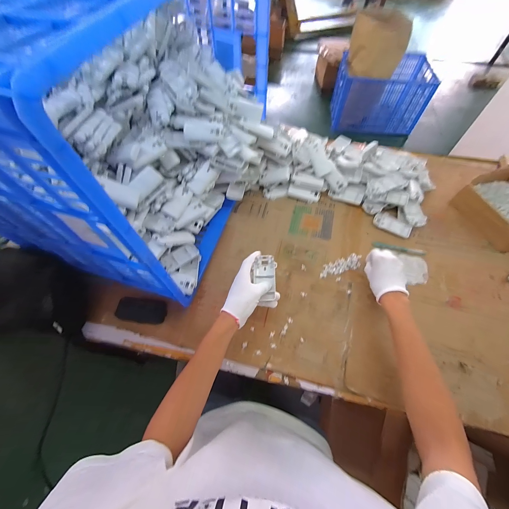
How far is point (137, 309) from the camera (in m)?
0.57
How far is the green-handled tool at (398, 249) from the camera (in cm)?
61.8
